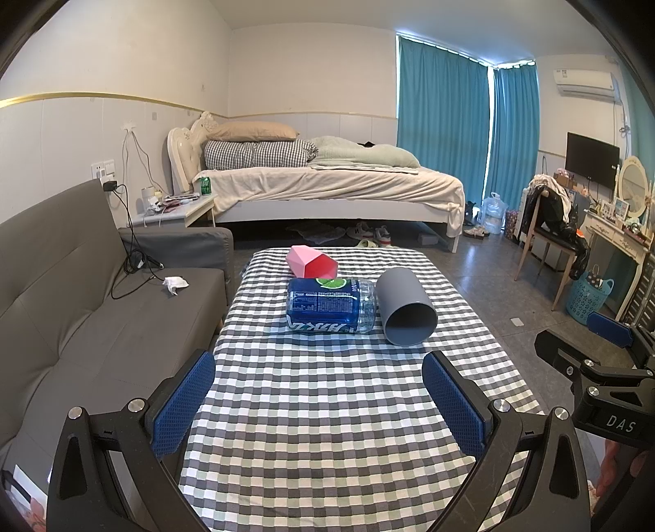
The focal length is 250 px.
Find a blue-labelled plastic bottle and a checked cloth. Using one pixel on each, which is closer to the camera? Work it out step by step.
Blue-labelled plastic bottle: at (319, 305), depth ≈ 30.0 cm
Checked cloth: at (315, 431), depth ≈ 20.9 cm
Comparison: 20.9 < 30.0
Closer to the camera: checked cloth
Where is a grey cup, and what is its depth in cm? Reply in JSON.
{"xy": [408, 313], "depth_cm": 33.9}
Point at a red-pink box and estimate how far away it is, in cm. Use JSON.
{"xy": [306, 261], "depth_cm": 39.3}
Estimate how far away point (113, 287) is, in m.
0.76
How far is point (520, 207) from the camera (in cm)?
201.3
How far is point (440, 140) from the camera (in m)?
2.76
